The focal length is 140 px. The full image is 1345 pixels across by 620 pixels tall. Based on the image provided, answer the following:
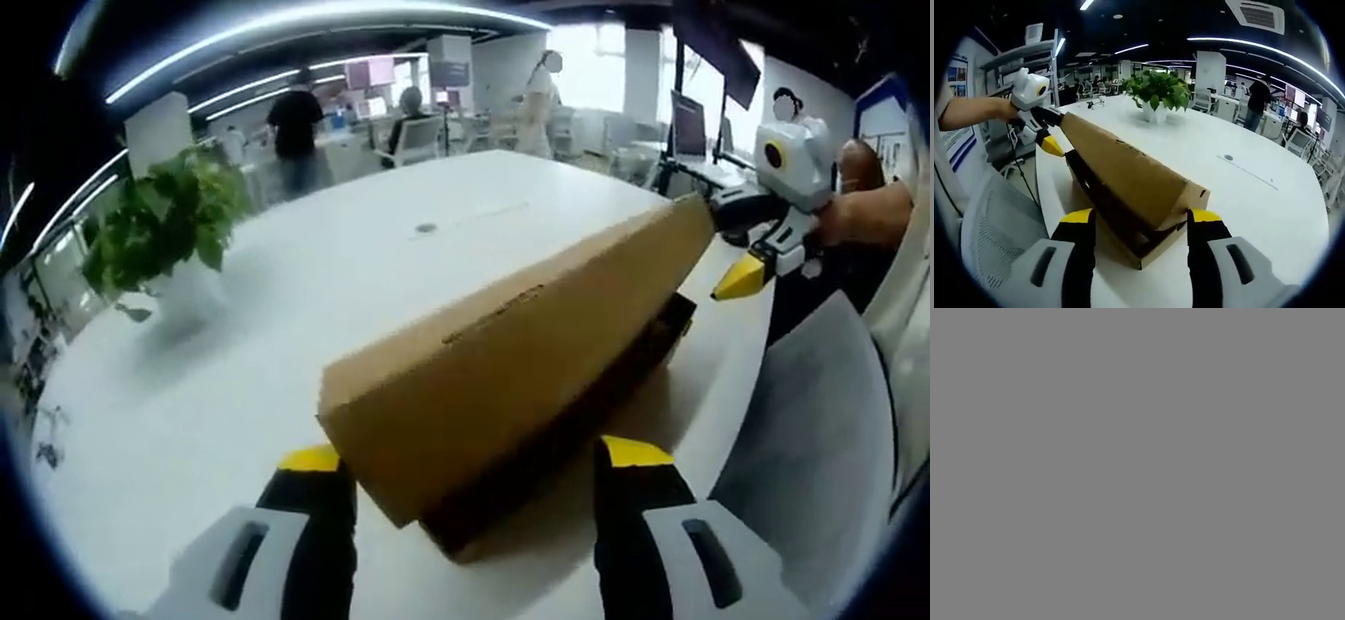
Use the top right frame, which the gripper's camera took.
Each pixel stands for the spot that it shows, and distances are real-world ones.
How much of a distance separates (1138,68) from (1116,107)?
19.890 feet

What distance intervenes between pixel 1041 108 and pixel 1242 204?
0.550 metres

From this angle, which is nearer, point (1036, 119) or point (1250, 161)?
point (1036, 119)

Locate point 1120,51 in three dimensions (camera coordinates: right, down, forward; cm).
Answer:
(-90.7, -471.5, 499.4)

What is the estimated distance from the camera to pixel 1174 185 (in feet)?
0.258

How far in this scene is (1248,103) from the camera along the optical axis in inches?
73.77

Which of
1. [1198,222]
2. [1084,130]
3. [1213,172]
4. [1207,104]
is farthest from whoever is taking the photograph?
[1207,104]

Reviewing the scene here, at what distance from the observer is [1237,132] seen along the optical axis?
686 mm

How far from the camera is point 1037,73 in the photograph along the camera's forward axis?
2.108 meters

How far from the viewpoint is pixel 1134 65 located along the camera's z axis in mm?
5742

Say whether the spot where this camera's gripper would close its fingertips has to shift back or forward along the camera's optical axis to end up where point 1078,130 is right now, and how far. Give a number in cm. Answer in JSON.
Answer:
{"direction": "forward", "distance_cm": 6.2}

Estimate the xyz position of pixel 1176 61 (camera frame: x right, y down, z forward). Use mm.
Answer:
(1727, -4263, 5217)

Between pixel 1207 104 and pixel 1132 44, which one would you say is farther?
pixel 1132 44

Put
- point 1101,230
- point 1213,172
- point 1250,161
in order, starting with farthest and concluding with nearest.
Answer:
point 1250,161
point 1213,172
point 1101,230

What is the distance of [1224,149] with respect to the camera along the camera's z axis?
0.499m

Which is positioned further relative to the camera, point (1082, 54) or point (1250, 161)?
point (1082, 54)

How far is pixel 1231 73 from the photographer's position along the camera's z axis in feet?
14.205

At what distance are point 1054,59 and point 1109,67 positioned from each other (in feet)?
16.900

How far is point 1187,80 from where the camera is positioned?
5232mm

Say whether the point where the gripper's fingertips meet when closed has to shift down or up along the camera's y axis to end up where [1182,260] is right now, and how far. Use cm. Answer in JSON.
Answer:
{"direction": "down", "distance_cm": 13.4}

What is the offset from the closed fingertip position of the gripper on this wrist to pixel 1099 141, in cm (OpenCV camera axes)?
(-5.5, -6.6, 1.5)

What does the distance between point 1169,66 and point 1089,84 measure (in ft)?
12.729

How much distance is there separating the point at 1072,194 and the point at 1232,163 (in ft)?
1.750

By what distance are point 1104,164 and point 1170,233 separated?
0.119 meters

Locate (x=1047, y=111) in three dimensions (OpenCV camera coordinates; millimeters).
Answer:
(-214, -94, 252)

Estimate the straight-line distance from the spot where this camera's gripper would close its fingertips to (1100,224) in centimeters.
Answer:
16.5

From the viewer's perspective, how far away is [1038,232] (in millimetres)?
201
